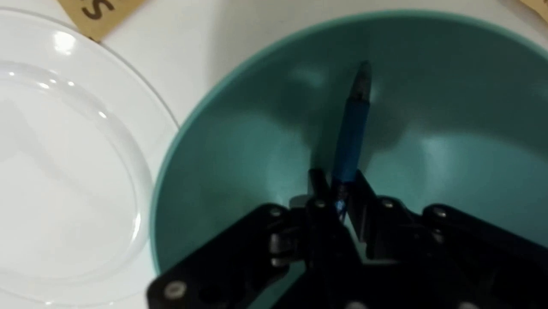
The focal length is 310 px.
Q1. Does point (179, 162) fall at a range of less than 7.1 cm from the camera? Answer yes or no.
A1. No.

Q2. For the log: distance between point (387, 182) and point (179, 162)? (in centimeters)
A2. 11.5 cm.

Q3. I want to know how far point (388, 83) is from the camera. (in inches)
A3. 5.4 in.

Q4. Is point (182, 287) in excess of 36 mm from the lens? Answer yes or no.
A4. Yes.

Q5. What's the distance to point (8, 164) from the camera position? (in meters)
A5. 0.174 m.

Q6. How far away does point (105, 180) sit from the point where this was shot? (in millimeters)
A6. 176 mm.

